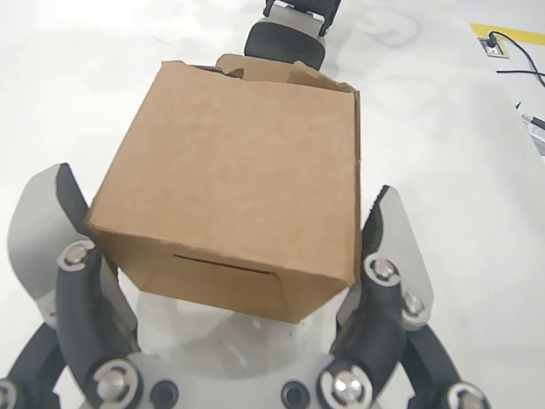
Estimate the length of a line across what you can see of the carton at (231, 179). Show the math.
Physical size: about 8.2 cm
Opposite edges: (116, 154), (359, 208)
Size in the image = sqrt((359 - 116)^2 + (208 - 154)^2) = 249 px
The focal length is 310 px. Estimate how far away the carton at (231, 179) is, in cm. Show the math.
Depth = focal length * physical size / size in the image = 310 * 8.2 / 249 = 10.2 cm
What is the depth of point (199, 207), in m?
0.095
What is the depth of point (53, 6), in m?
0.299
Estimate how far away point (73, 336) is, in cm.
6.7
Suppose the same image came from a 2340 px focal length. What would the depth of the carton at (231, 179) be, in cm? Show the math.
Depth = focal length * physical size / size in the image = 2340 * 8.2 / 249 = 77.1 cm
